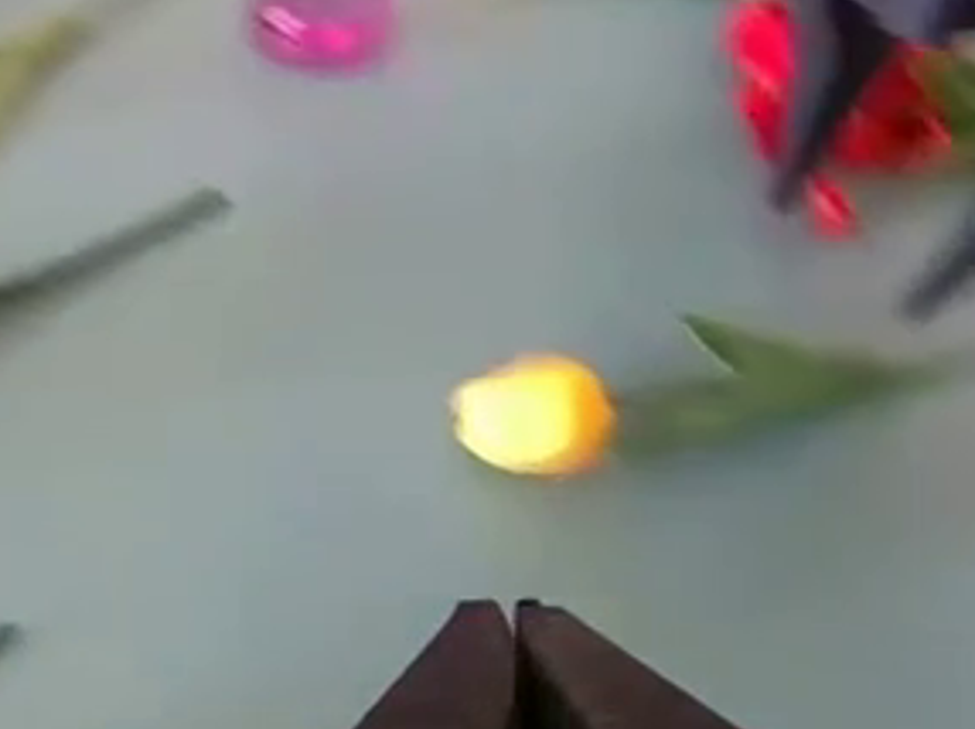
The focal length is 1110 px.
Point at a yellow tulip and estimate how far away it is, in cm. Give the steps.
Location: (530, 410)
Opposite edges: (455, 415), (615, 415)
Size in pixels = 615 - 455 = 160 px
Real size ≈ 4.9 cm
Depth = focal length * real size / size in pixels = 1110 * 4.9 / 160 = 34.0 cm
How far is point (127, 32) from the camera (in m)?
0.492
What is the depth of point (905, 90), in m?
0.436
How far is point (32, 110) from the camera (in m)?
0.456
